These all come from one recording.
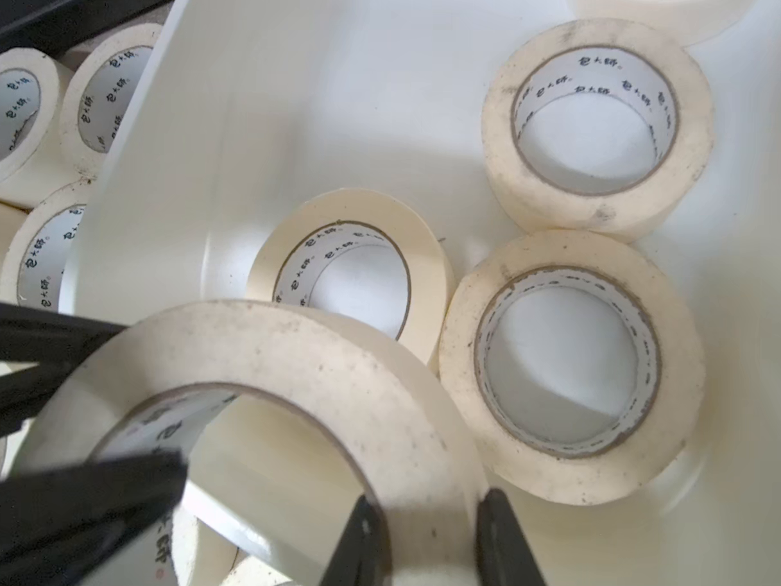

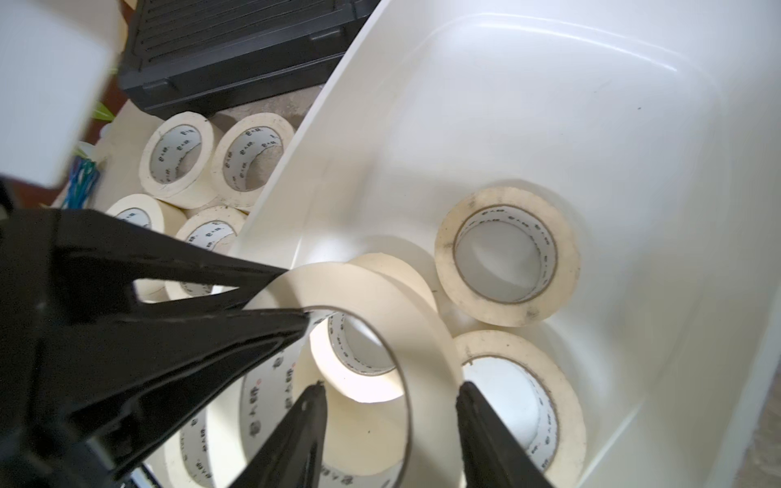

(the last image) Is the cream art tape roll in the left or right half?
right
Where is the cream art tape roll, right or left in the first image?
right
